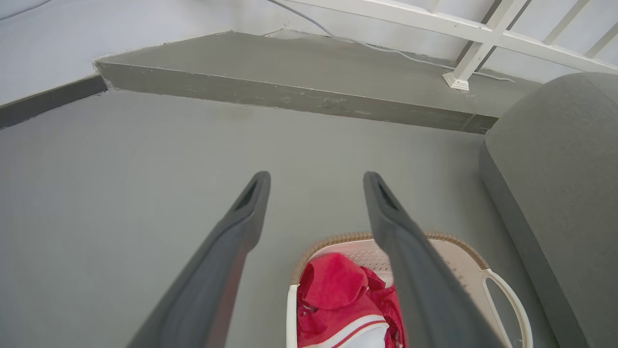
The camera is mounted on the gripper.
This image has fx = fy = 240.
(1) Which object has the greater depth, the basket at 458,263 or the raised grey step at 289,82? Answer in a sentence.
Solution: The raised grey step, it's more distant.
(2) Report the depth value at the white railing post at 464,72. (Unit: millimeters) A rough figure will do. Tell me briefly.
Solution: Depth: 710 mm.
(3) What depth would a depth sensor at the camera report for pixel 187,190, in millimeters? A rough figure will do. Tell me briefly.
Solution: Close to 452 mm.
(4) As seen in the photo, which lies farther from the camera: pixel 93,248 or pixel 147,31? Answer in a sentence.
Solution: That's pixel 147,31.
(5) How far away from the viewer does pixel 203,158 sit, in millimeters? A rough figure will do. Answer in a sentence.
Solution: Its depth is about 502 mm.
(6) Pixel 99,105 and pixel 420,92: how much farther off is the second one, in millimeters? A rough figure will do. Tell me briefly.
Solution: Around 151 mm, I think.
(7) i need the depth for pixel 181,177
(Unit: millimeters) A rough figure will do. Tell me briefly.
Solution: Maybe 465 mm.
